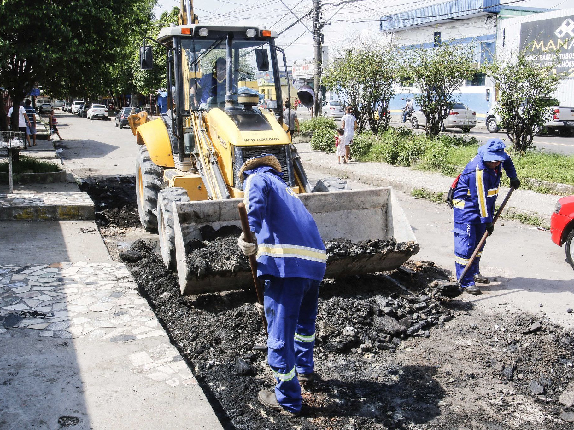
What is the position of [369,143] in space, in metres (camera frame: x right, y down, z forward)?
(2.64, -2.28, 16.84)

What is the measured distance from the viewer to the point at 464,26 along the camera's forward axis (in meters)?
38.1

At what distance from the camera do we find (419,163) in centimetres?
1462

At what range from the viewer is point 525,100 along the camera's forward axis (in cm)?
1272

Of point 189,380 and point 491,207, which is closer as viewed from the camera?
point 189,380

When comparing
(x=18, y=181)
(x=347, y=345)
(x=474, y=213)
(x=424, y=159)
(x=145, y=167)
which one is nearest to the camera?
(x=347, y=345)

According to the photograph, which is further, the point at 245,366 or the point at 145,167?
the point at 145,167

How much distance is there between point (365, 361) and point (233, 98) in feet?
12.7

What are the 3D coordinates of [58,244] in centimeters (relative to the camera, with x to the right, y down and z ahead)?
(-321, 42, 745)

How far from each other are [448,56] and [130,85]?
3824 cm

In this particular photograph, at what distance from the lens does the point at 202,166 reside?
23.5 feet

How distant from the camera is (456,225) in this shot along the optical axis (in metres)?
6.34

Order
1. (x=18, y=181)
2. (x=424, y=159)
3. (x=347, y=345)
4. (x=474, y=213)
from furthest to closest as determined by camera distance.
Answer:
(x=424, y=159) > (x=18, y=181) > (x=474, y=213) > (x=347, y=345)

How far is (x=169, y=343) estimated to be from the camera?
14.9 ft

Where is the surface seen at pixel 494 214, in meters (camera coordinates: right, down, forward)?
(2.76, 0.00, 6.97)

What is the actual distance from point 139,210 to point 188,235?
380 centimetres

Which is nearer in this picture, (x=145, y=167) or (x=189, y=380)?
(x=189, y=380)

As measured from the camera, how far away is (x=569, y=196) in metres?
7.19

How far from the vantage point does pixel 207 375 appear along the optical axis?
4.32 meters

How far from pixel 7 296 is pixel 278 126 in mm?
3577

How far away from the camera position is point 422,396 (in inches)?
159

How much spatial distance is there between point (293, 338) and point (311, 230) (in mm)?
793

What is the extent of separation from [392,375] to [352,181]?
33.4 ft
